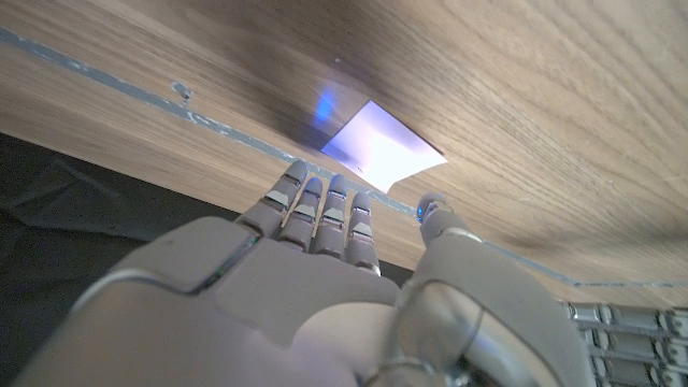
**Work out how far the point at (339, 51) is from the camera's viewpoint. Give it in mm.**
120 millimetres.

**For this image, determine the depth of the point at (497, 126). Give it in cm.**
14 centimetres.

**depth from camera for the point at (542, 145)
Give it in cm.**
15 centimetres.

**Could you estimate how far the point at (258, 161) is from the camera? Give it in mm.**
238 millimetres.

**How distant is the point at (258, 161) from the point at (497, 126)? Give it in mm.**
202 millimetres.

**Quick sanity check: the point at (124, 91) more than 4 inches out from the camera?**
Yep.

